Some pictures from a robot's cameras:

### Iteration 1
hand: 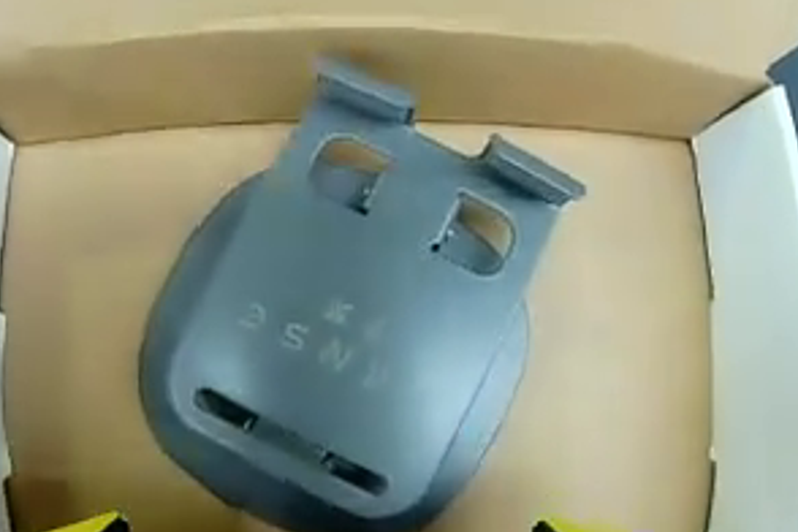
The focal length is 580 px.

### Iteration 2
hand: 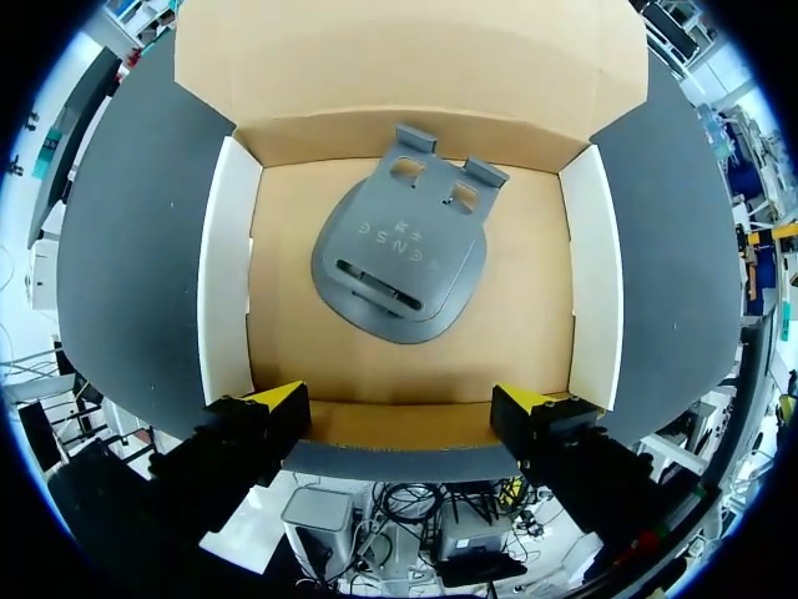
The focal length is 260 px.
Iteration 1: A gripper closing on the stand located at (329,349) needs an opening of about 79 millimeters.
